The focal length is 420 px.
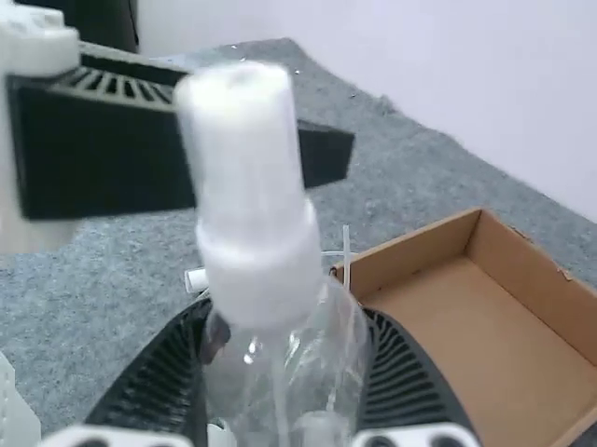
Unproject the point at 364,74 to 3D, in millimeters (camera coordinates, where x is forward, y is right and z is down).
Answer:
(603, 81, -214)

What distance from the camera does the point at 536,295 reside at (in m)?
0.33

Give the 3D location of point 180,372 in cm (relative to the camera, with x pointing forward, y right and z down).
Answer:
(9.3, -2.8, 3.3)

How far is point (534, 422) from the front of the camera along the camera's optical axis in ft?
0.90

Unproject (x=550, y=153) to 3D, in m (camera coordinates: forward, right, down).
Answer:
(0.452, 0.260, -0.076)

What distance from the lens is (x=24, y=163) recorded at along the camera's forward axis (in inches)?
2.93

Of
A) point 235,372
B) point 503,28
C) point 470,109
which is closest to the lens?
point 235,372

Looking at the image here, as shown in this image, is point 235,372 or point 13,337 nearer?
point 235,372

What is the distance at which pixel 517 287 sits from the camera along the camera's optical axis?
34.4 cm

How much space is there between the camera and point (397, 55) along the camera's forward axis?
0.55 meters

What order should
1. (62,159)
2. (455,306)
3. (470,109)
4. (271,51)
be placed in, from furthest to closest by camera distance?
(271,51) > (470,109) > (455,306) > (62,159)

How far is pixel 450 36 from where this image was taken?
0.48 m

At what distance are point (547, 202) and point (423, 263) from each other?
20.2 cm

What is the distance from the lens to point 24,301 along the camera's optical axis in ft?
0.98

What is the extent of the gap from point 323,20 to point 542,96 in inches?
13.27

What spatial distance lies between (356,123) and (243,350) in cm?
47.9

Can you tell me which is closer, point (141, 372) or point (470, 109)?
point (141, 372)

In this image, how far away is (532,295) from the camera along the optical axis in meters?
0.34

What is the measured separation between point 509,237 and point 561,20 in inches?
8.85

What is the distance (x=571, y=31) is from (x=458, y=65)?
0.12 m

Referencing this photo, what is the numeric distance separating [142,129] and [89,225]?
31.9cm

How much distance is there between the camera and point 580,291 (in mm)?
301

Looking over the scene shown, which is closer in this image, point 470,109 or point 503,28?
point 503,28
